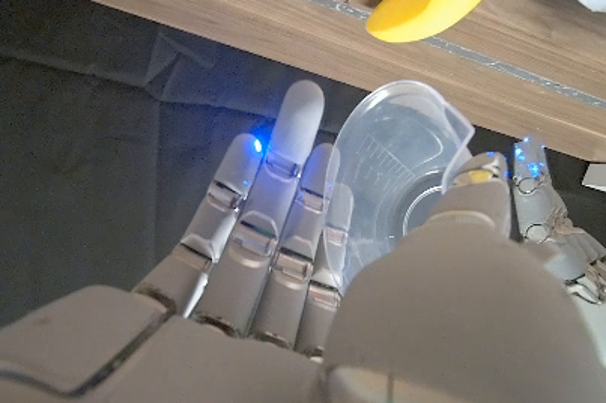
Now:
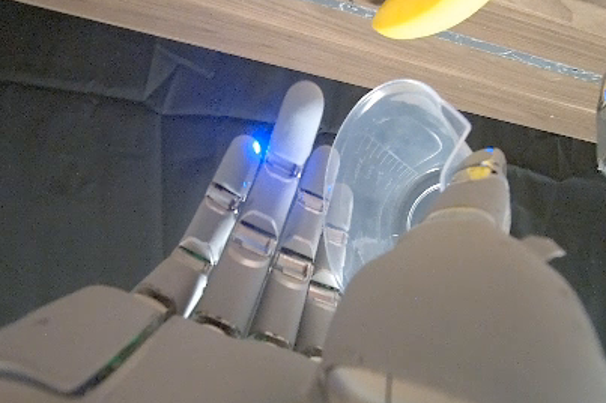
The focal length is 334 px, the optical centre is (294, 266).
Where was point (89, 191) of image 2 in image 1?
[84, 172]
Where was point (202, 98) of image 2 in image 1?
[201, 87]
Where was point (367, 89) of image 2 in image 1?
[363, 89]
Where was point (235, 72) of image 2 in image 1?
[235, 65]
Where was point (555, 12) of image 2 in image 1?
[536, 28]
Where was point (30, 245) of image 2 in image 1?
[22, 222]
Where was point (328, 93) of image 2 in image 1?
[326, 93]
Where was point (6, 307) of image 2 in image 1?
out of view
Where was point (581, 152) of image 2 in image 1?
[564, 165]
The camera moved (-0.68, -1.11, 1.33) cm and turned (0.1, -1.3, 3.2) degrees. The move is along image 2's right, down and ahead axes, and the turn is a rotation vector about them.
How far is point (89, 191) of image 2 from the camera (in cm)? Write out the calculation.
In image 1: (84, 172)
Lens distortion: small, but non-square pixels can throw off triangulation
Estimated depth ≈ 57.0 cm
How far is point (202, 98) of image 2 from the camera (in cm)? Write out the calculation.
In image 1: (201, 87)
Lens distortion: small, but non-square pixels can throw off triangulation
Estimated depth ≈ 54.9 cm
